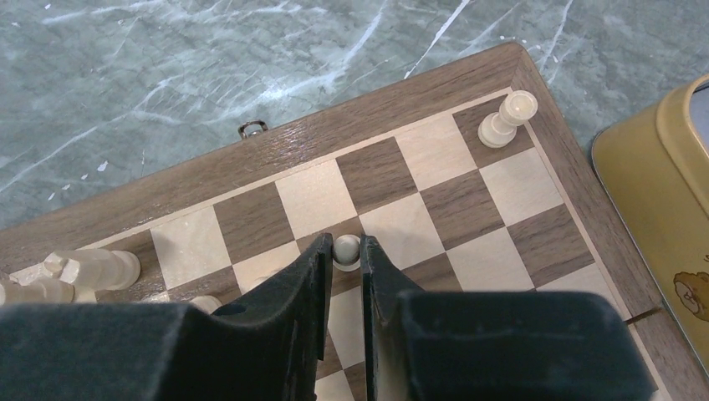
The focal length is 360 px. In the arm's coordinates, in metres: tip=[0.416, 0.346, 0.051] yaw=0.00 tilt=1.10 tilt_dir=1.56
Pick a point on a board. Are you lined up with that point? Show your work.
Board: pixel (488, 219)
Spot straight below the gripper: (347, 244)
Offset right in the image ≈ 0.064 m
Offset up in the image ≈ 0.013 m
Image right, in the arm's axes = (cos(yaw), sin(yaw)) = (cos(0.00), sin(0.00)) = (1.000, 0.000)
Image up, in the arm's axes = (-sin(yaw), cos(yaw)) = (0.000, 1.000)
Move = offset right × image right + offset up × image up = 0.064 × (1.000, 0.000) + 0.013 × (0.000, 1.000) = (0.064, 0.013) m
Target = tip + move = (0.416, 0.346) + (0.064, 0.013) = (0.480, 0.359) m
Distance to move = √(0.064² + 0.013²) = 0.065 m
Lined up (within 0.02 m)? 0.065 ≥ 0.02, so no
